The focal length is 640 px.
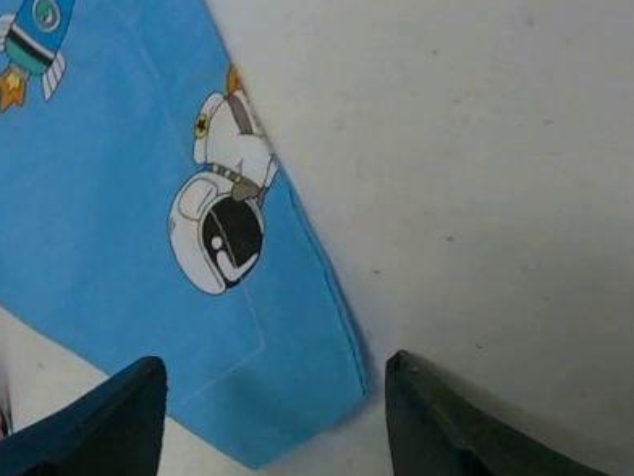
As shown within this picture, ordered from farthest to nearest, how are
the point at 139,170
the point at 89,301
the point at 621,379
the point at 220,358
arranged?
the point at 89,301 > the point at 139,170 > the point at 220,358 > the point at 621,379

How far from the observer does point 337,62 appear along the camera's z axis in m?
0.156

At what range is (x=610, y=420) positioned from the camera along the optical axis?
4.52 inches

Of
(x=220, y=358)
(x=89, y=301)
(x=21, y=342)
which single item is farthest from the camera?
(x=21, y=342)

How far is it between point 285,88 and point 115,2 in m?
0.080

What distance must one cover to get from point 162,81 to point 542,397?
14.0 cm

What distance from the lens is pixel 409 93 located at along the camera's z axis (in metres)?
0.143

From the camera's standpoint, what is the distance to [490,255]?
13.0 centimetres

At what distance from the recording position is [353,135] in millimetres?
153

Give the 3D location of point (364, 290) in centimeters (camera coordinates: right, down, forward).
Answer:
(1.1, 1.2, 15.0)

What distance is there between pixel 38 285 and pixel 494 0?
0.641 ft

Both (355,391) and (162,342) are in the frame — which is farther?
(162,342)

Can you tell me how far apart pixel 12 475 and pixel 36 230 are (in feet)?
0.611

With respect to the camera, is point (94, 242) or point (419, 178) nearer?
point (419, 178)

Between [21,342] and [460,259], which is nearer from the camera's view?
[460,259]

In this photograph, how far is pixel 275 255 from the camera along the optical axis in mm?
167

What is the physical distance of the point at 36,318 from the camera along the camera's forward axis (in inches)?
9.75

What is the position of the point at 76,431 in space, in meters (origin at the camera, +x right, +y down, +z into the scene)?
(-0.037, 0.030, 0.095)

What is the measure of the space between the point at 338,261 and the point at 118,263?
91mm

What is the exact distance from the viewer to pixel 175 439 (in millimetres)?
197

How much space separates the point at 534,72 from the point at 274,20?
73 mm

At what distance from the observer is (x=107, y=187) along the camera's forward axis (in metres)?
0.215

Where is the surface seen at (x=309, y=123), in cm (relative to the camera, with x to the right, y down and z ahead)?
(-0.2, -2.8, 16.1)
